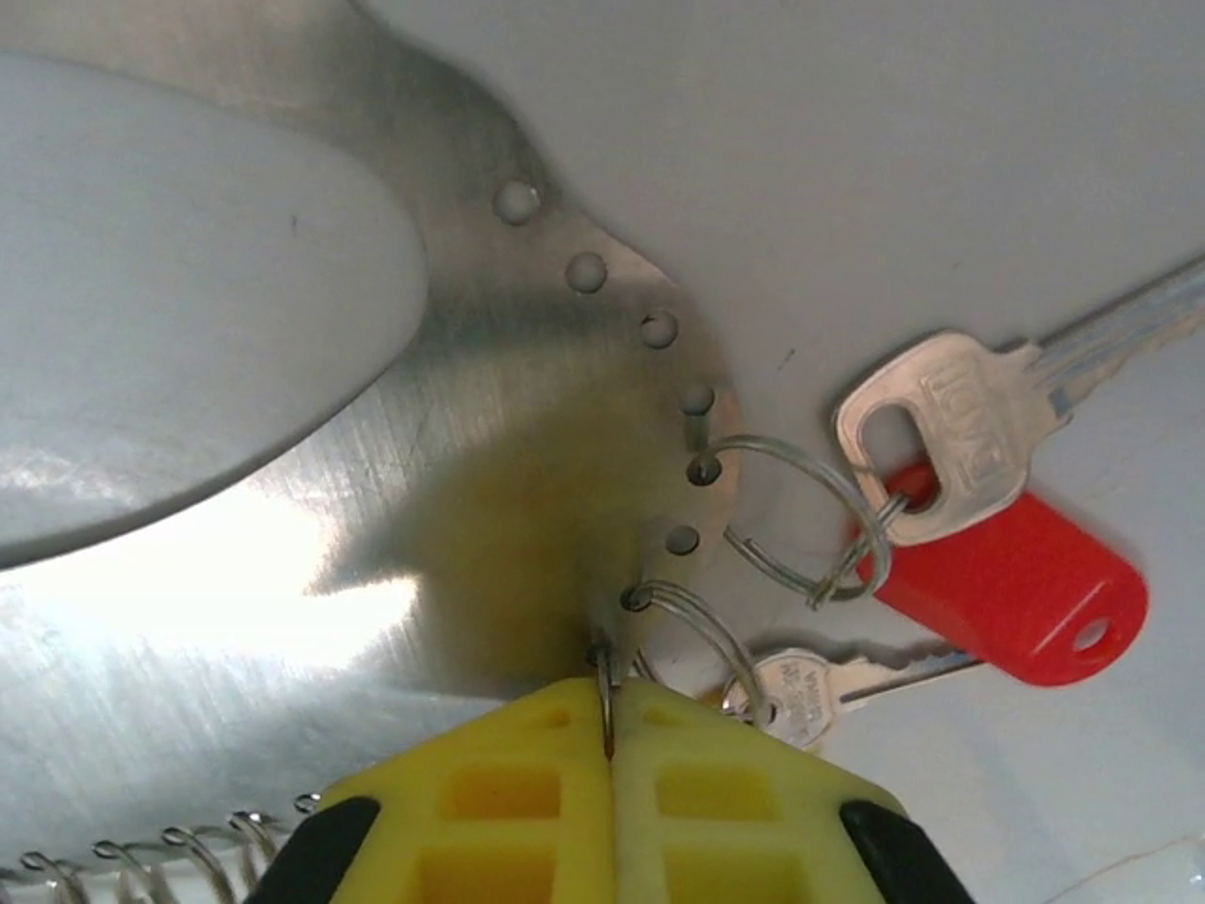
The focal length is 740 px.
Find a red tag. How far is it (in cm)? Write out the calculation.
Pixel: (1017, 575)
Endpoints: (978, 654), (1061, 514)
Span in the image = √((1061 - 978)² + (654 - 514)²) = 163 px
Actual span ≈ 2.3 cm
Depth = focal length × actual span / span in the image = 740 × 2.3 / 163 = 10.4 cm
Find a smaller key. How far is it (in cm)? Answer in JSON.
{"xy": [810, 690], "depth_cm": 10.9}
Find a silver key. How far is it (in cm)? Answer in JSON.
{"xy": [940, 432], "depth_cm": 8.8}
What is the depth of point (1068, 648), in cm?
10.4
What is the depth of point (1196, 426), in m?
0.093
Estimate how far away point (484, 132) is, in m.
0.069
